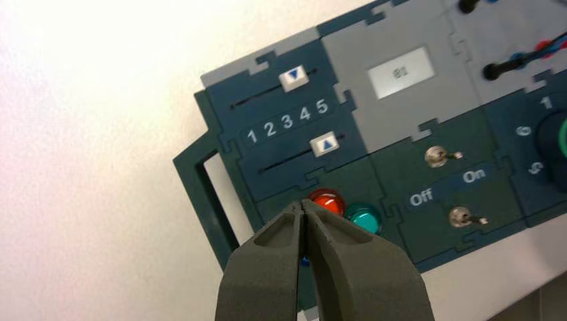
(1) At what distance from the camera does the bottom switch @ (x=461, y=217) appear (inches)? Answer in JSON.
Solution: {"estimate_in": 9}
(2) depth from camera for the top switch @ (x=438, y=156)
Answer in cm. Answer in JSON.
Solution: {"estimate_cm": 23}
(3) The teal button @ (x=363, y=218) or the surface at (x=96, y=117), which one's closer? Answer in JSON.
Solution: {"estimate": "teal button @ (x=363, y=218)"}
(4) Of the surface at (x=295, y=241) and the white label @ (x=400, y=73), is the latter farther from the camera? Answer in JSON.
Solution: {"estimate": true}
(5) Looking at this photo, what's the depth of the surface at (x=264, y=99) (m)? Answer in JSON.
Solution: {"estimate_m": 0.23}
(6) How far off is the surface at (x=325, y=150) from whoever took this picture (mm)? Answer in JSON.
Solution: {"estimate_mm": 218}
